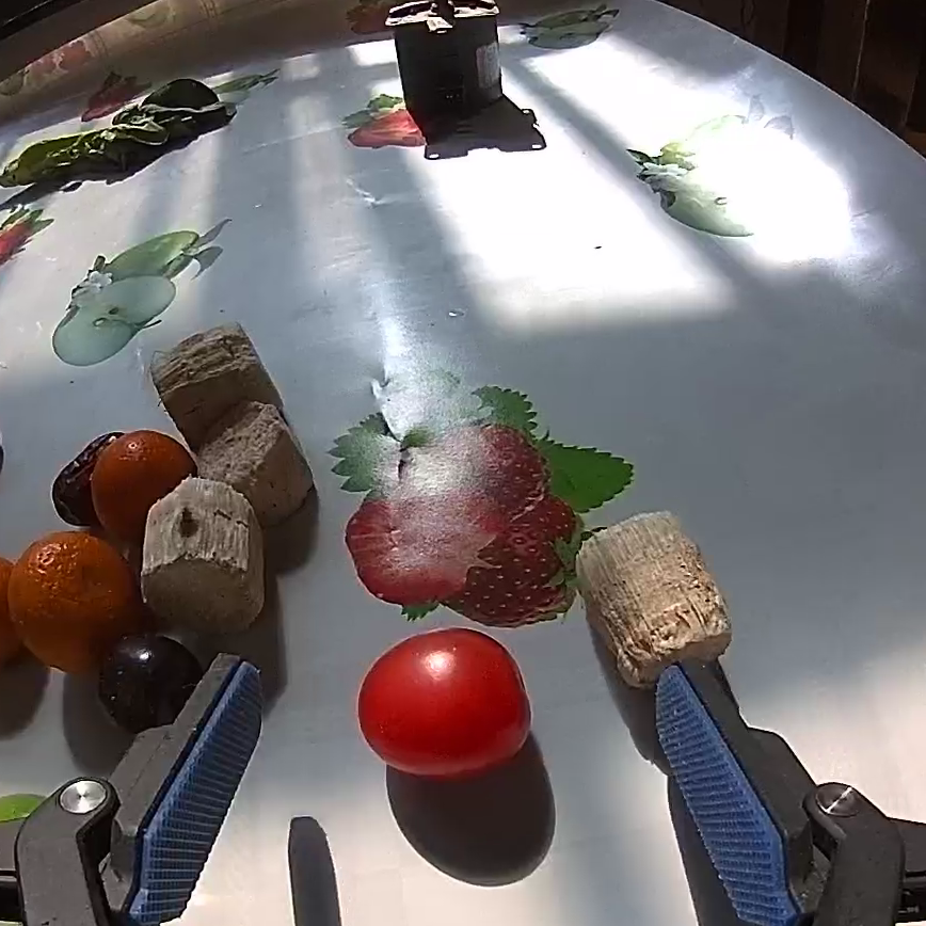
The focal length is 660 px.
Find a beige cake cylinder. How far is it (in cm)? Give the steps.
Position in the image: (656, 599)
Edges: (596, 626), (708, 570)
Size in the image = √((708 − 596)² + (626 − 570)²) = 125 px
True size ≈ 2.4 cm
Distance = focal length × true size / size in the image = 660 × 2.4 / 125 = 12.7 cm
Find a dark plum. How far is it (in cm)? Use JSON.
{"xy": [147, 682], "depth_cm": 12.4}
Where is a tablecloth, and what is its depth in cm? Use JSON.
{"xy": [787, 351], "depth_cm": 18.0}
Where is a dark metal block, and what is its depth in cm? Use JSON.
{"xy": [448, 58], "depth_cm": 28.6}
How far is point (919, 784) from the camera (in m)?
0.104
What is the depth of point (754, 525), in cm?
14.8
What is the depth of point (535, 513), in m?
0.159
